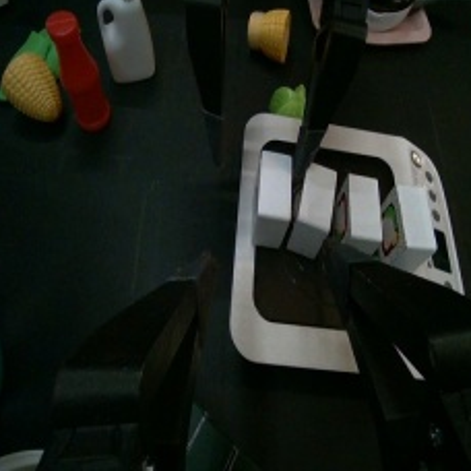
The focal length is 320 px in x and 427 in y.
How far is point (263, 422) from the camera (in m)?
0.21
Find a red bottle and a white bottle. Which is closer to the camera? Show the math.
Red bottle: at (79, 71), depth ≈ 23.8 cm
White bottle: at (122, 23), depth ≈ 26.4 cm
Depths: 23.8 < 26.4
Closer: red bottle
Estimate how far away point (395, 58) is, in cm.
37.9
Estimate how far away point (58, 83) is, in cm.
28.4
